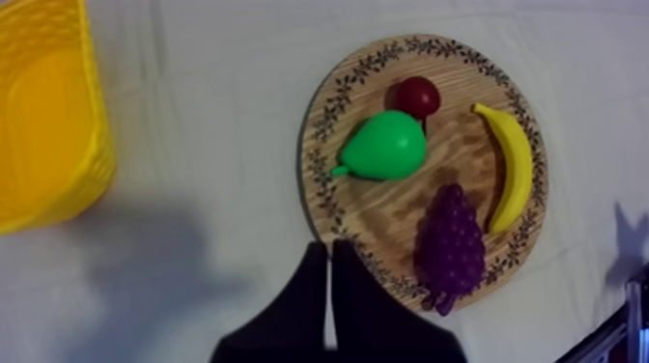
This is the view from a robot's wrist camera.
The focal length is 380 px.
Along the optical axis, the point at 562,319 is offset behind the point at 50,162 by 8.7 centimetres.
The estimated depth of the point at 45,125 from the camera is 34.4 centimetres.
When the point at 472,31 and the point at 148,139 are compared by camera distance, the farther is the point at 472,31.
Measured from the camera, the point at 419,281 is 39.2 centimetres away.
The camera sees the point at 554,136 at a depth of 46.5 centimetres.
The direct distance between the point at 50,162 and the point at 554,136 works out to 66.0 centimetres.
